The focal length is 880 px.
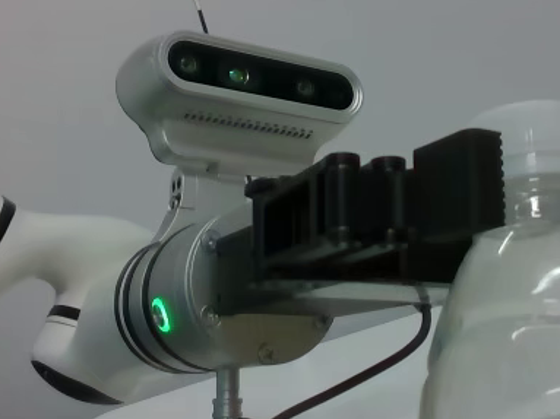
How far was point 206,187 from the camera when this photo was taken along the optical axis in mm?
332

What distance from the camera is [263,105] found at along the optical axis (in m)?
0.32

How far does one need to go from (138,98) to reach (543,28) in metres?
0.55

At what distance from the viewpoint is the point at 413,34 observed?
0.76 meters

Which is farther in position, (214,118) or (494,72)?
(494,72)

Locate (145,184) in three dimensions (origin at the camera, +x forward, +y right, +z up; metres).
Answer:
(0.769, -0.114, 0.021)

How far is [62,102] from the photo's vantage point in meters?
0.75

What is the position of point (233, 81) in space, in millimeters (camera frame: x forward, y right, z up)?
(310, -16, 45)

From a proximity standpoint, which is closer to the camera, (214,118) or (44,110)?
(214,118)

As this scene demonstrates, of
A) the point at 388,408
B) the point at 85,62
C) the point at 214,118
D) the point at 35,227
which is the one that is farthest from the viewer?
the point at 85,62

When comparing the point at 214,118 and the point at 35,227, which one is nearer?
the point at 214,118

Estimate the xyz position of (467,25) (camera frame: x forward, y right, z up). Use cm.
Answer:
(76.2, 16.2, 16.0)

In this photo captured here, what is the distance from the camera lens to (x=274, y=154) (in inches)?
13.50

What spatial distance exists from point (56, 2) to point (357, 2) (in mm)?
245

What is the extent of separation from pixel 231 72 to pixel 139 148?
46.4 centimetres

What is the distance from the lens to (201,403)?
732 mm

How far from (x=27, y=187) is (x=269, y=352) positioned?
0.53m

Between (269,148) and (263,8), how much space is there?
433 mm

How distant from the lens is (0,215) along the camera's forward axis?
0.41 m

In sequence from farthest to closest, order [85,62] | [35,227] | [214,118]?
[85,62]
[35,227]
[214,118]

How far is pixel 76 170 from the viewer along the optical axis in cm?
76.2

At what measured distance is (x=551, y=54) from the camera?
773mm

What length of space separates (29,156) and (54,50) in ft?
0.30
